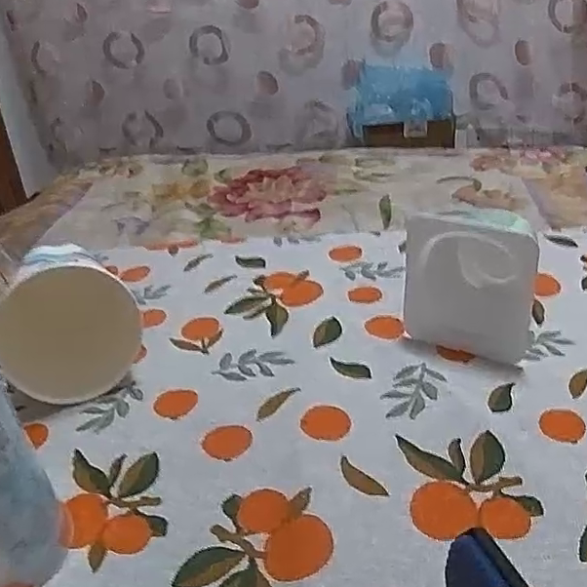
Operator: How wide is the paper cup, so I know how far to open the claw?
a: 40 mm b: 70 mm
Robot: b: 70 mm
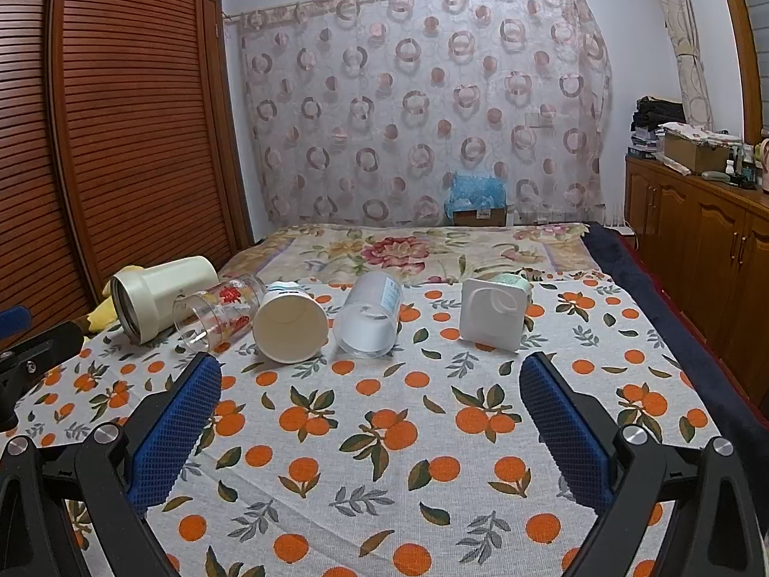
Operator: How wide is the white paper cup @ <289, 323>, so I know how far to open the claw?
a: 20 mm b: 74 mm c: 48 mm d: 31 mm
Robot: b: 74 mm
